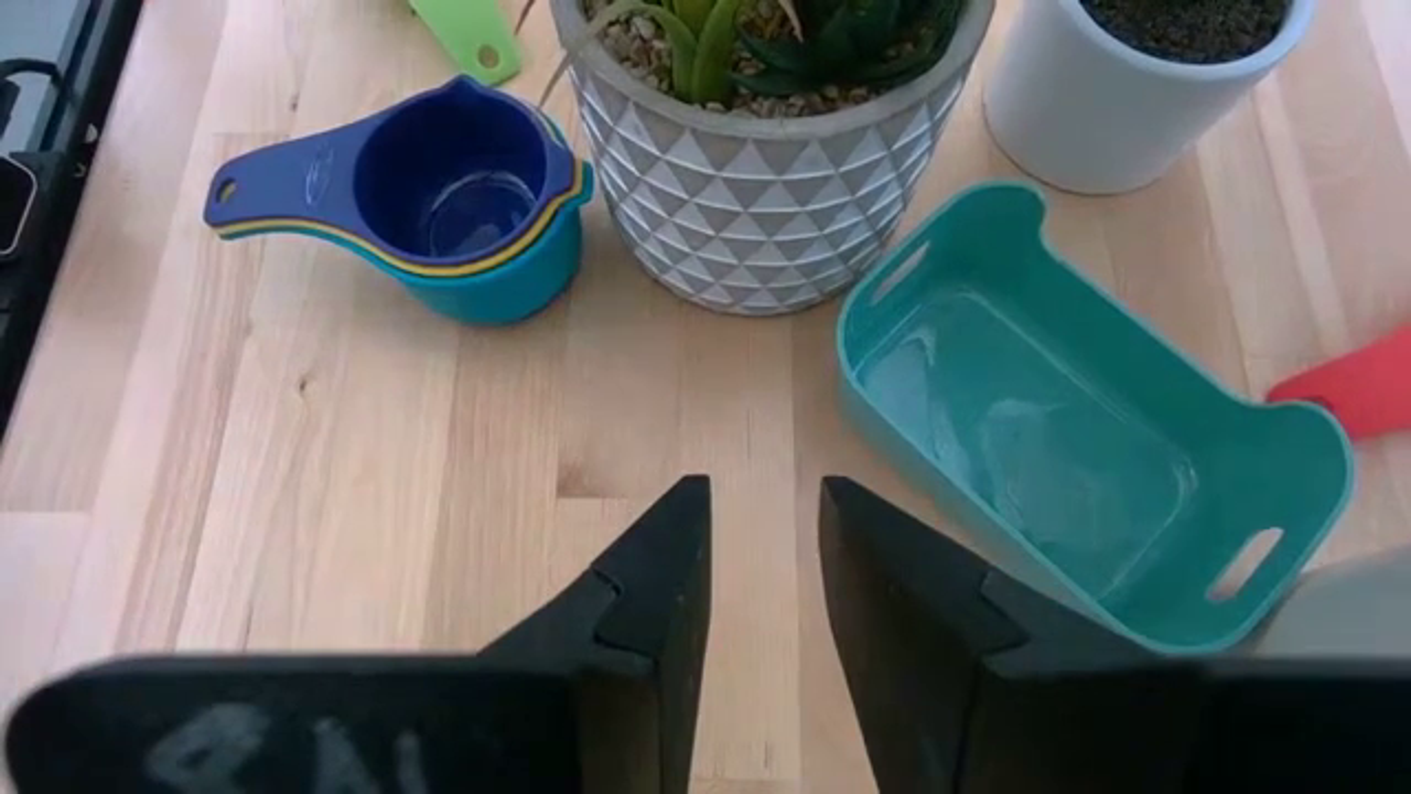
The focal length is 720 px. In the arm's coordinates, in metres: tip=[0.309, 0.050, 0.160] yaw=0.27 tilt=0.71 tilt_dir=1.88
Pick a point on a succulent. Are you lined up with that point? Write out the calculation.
Succulent: pixel (761, 133)
Where the gripper would land if lowered vertically: (750, 601)
Error right in the image ≈ 0.003 m
Error up in the image ≈ 0.108 m
Image right, in the arm's axes = (cos(yaw), sin(yaw)) = (cos(0.27), sin(0.27)) = (0.964, 0.267)
Image up, in the arm's axes = (-sin(yaw), cos(yaw)) = (-0.267, 0.964)
Move = error right · image right + error up · image up = 0.003 · (0.964, 0.267) + 0.108 · (-0.267, 0.964) = (-0.026, 0.105) m
Goal = tip + move = (0.309, 0.050) + (-0.026, 0.105) = (0.283, 0.155) m
Distance to move = √((-0.026)² + 0.105²) = 0.108 m
Lined up (within 0.02 m)? 0.108 ≥ 0.02, so no
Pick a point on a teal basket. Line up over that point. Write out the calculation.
Teal basket: pixel (1081, 442)
Where the gripper would land if lowered vertically: (750, 601)
Error right in the image ≈ 0.132 m
Error up in the image ≈ 0.060 m
Image right, in the arm's axes = (cos(yaw), sin(yaw)) = (cos(0.27), sin(0.27)) = (0.964, 0.267)
Image up, in the arm's axes = (-sin(yaw), cos(yaw)) = (-0.267, 0.964)
Move = error right · image right + error up · image up = 0.132 · (0.964, 0.267) + 0.060 · (-0.267, 0.964) = (0.111, 0.093) m
Goal = tip + move = (0.309, 0.050) + (0.111, 0.093) = (0.420, 0.143) m
Distance to move = √(0.111² + 0.093²) = 0.145 m
Lined up already (within 0.02 m)? 0.145 ≥ 0.02, so no
